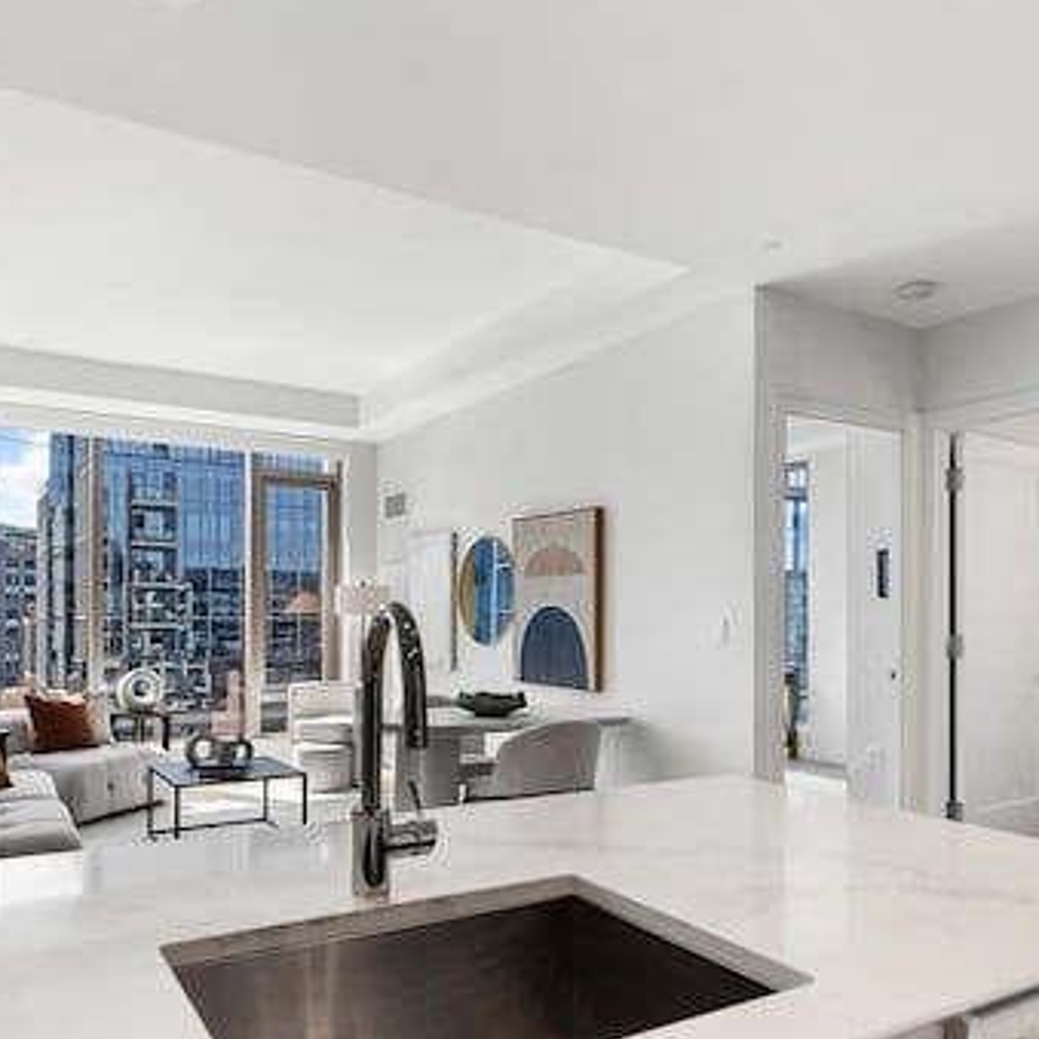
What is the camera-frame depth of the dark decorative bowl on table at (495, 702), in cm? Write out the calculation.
Edge pixels: (455, 703), (527, 703)
Physical size parallel to the image plane ~ 35.6 cm
Size in the image = 527 - 455 = 72 px
Focal length ~ 960 px
Distance from the camera = focal length * physical size / size in the image = 960 * 35.6 / 72 = 474.7 cm
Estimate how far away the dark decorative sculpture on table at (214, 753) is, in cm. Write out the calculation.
Edge pixels: (183, 753), (253, 753)
Physical size parallel to the image plane ~ 35.0 cm
Size in the image = 253 - 183 = 70 px
Distance from the camera = focal length * physical size / size in the image = 960 * 35.0 / 70 = 480.0 cm
